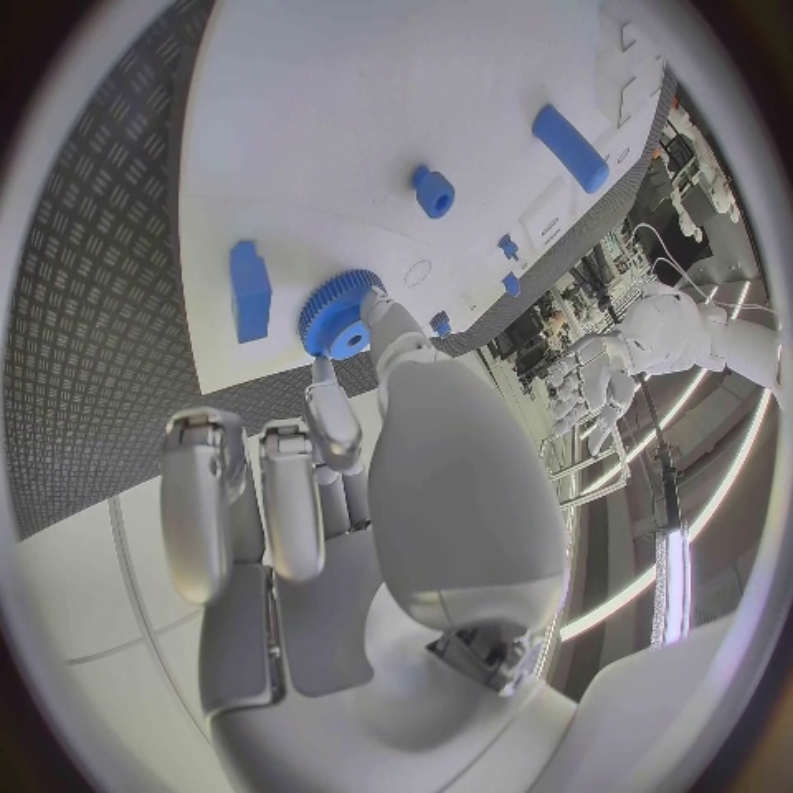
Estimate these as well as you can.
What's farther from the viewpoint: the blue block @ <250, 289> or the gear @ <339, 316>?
It would be the gear.
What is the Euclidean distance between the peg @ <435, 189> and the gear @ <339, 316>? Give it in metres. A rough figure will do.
Roughly 0.08 metres.
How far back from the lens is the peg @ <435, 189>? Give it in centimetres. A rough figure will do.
The camera is 7 centimetres from the peg @ <435, 189>.
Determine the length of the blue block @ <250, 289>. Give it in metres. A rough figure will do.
Somewhere around 0.03 metres.
